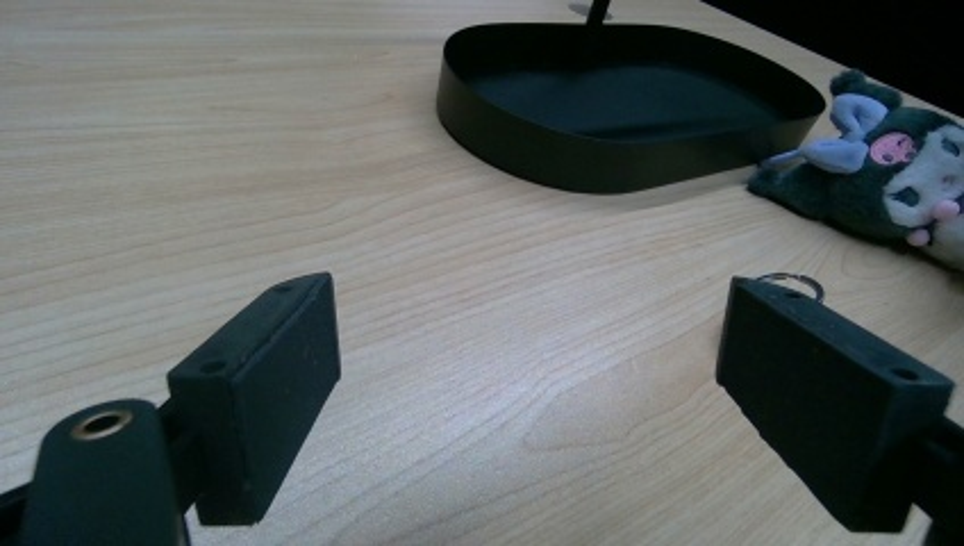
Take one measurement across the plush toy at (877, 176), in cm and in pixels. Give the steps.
Physical span ≈ 7.3 cm
Opposite edges: (852, 233), (909, 107)
Apparent span = sqrt((909 - 852)^2 + (233 - 107)^2) = 138 px
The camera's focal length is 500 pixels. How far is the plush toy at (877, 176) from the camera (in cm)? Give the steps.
Depth = focal length * physical span / apparent span = 500 * 7.3 / 138 = 26.4 cm
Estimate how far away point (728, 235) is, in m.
0.253
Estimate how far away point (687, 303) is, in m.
0.208
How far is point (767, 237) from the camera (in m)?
0.258
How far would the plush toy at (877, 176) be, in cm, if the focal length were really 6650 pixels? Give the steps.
Depth = focal length * physical span / apparent span = 6650 * 7.3 / 138 = 351.8 cm
